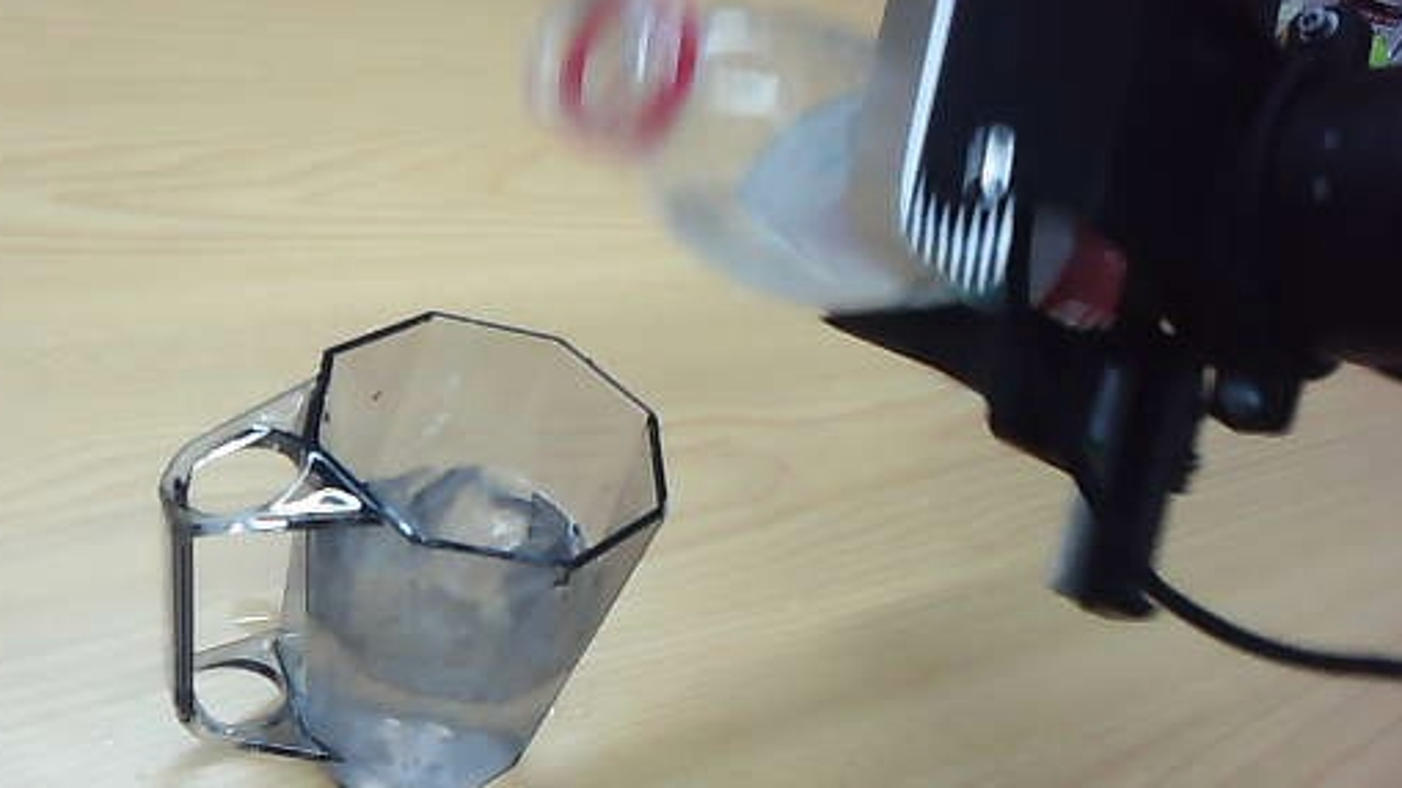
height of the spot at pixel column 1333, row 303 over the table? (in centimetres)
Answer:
around 18.6 cm
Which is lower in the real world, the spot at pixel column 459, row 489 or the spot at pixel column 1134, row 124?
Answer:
the spot at pixel column 459, row 489
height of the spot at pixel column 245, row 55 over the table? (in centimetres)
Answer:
around 0.0 cm
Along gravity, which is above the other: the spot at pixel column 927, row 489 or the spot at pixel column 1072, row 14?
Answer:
the spot at pixel column 1072, row 14
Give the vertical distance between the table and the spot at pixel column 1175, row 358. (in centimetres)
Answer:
around 15.9 cm
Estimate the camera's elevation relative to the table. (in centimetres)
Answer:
around 27.7 cm
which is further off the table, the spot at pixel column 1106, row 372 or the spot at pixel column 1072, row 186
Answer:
the spot at pixel column 1072, row 186
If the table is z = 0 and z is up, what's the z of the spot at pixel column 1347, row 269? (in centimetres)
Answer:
around 19.3 cm
